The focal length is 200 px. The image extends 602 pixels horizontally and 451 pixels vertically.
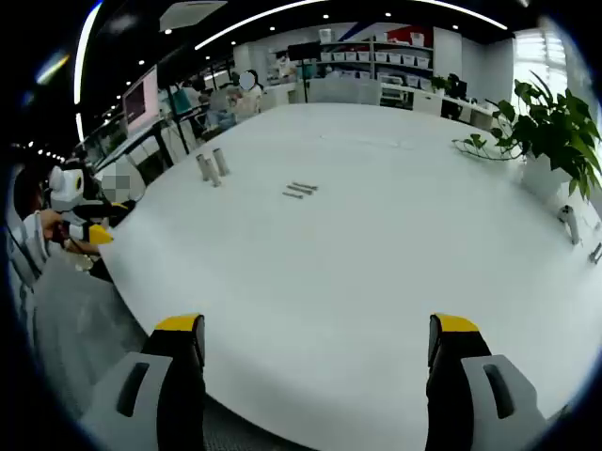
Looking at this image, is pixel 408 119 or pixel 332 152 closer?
pixel 332 152

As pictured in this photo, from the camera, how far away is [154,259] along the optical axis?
9.99 inches

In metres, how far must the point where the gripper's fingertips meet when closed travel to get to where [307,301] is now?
0.070

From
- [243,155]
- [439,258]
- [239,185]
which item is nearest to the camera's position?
[439,258]

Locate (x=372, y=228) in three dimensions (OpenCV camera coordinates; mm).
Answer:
(82, -1, 255)

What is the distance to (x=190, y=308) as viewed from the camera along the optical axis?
0.194 metres

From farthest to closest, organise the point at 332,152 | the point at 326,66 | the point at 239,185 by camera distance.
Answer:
the point at 326,66, the point at 332,152, the point at 239,185

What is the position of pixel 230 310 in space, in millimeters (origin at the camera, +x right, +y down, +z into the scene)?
(-87, 88, 192)

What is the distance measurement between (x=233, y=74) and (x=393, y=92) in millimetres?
4167

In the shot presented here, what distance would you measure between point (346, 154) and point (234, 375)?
44.2cm

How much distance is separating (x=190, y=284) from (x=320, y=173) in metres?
0.291

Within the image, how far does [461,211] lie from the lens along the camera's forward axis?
25.9 centimetres

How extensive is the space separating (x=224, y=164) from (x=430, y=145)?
54.0 centimetres

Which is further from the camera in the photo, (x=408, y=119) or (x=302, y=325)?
(x=408, y=119)

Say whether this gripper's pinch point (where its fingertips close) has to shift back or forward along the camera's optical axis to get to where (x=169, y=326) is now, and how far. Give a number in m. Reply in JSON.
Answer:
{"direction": "back", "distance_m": 0.066}

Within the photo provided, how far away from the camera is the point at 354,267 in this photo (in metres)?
0.217

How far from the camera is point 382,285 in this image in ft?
0.644

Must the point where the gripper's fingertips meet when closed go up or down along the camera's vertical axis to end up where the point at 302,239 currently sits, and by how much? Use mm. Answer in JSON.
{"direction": "up", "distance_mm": 50}

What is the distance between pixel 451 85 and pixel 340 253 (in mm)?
3266

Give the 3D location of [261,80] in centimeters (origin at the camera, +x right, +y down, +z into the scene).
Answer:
(-134.6, -404.2, 416.3)

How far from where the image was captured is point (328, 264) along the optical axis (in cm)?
22.4

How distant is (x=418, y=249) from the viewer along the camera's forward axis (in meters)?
0.222

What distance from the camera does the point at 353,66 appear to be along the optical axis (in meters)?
3.499

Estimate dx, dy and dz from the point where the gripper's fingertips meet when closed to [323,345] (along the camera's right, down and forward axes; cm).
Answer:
(0.7, 4.4, 3.4)

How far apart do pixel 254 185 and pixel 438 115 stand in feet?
8.889

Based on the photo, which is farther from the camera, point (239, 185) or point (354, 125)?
point (354, 125)

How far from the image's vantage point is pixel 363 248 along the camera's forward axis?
0.768ft
